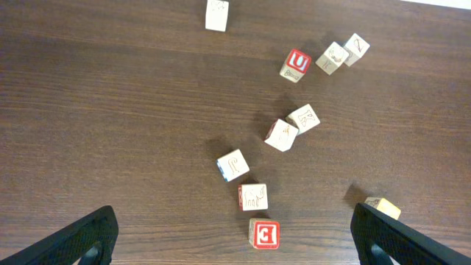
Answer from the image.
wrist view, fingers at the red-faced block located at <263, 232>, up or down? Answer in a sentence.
To face the red-faced block located at <263, 232> head-on, the arm should shift in its camera frame down.
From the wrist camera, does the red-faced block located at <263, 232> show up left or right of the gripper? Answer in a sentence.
Relative to the gripper, the red-faced block located at <263, 232> is on the right.
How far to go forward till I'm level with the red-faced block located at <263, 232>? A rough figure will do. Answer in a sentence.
Looking down the gripper's axis, the fingertips are behind the red-faced block located at <263, 232> by 13 cm.
